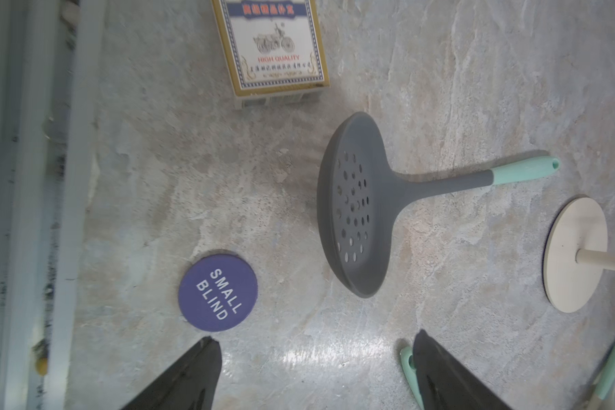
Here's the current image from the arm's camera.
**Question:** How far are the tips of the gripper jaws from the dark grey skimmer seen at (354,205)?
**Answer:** 0.075 meters

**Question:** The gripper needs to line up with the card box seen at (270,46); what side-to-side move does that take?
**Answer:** 0.028 meters to the left

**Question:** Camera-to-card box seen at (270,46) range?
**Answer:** 0.133 meters

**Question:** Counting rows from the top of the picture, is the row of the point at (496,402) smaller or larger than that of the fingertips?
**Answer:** larger

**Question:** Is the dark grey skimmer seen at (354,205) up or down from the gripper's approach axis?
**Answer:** up

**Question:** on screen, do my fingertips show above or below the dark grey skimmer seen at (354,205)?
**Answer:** below

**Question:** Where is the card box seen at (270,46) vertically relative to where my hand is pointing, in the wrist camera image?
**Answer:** 0.110 meters up

